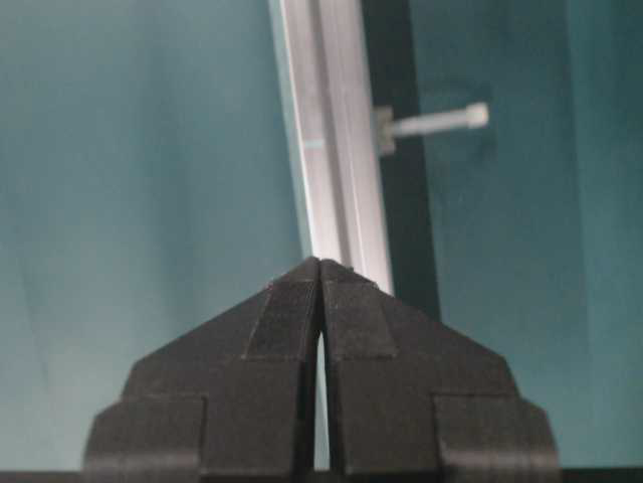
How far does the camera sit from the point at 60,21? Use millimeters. 306
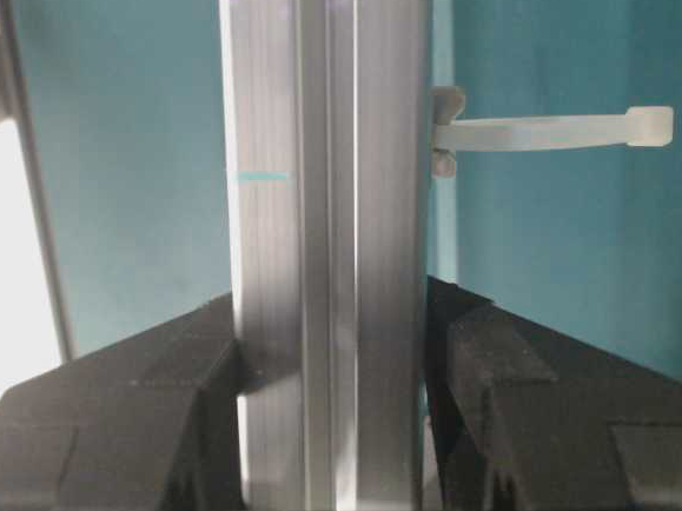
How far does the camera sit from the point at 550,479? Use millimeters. 77
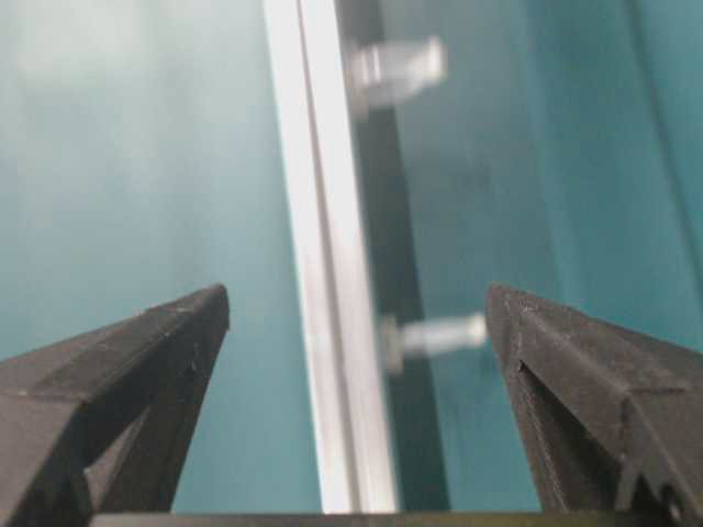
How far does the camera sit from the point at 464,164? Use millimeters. 377
